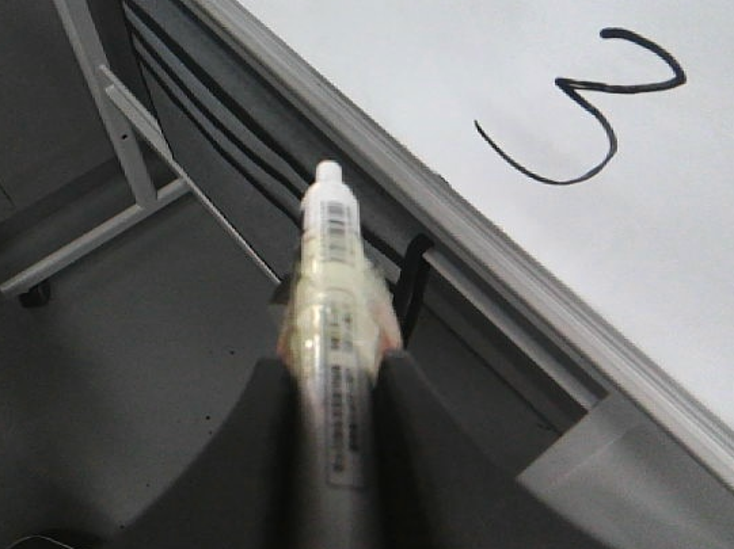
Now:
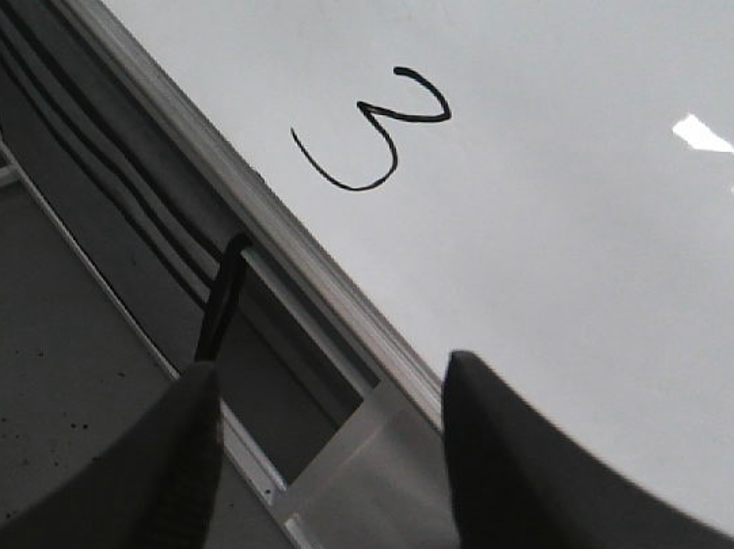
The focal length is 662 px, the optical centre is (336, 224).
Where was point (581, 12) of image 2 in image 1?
out of view
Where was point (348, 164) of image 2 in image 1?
[550, 154]
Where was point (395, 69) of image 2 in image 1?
[602, 32]
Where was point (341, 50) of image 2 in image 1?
[527, 21]
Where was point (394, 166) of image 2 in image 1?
[612, 150]
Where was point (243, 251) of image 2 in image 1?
[425, 253]
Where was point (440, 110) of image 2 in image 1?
[669, 74]
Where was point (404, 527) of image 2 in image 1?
[647, 544]
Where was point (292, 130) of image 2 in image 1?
[476, 123]
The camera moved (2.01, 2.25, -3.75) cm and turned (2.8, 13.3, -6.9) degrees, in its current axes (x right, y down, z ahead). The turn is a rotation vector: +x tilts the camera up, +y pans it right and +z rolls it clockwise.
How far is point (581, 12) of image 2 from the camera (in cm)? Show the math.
Match in image 1: out of view, so can't triangulate
Depth ≈ 28.4 cm
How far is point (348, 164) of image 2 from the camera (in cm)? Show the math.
Match in image 1: (550, 154)
Lens distortion: small
With the camera's turn undone = (550, 154) rotated by (-2.8, -13.3, 6.9) degrees = (394, 205)
Disparity in x = 394 - 348 = 46 px
Pixels from centre = 394 - 336 = 58 px
Depth = (focal length · move right - pixels from centre · move ahead) / disparity = (662 · 2.01 - 58 · (-3.75)) / 46 = (1330.62 - (-217.5)) / 46 = 1548.12 / 46 = 33.7 cm
